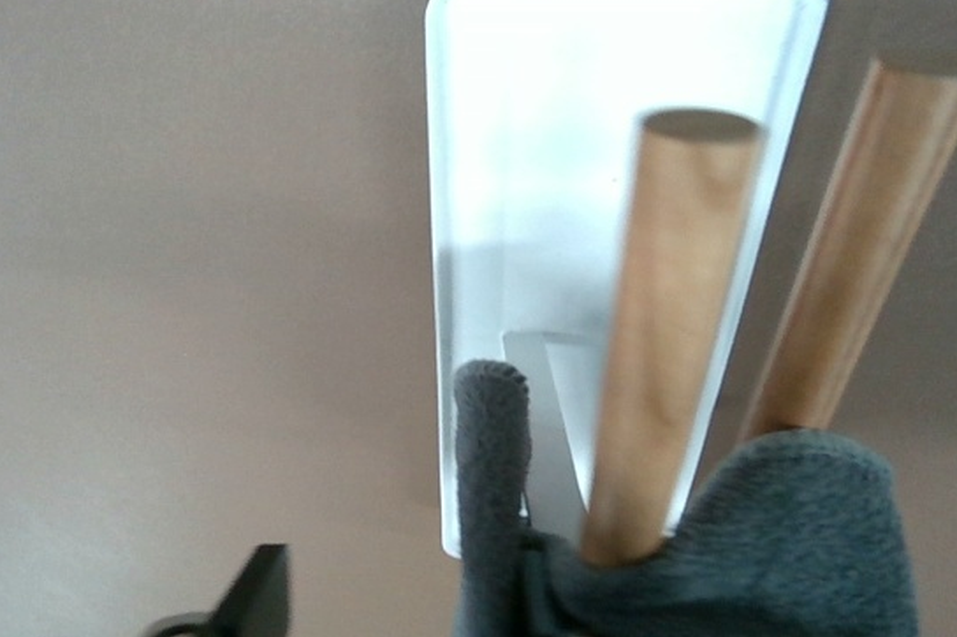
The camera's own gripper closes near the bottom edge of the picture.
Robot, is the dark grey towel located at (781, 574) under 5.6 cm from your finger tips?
No
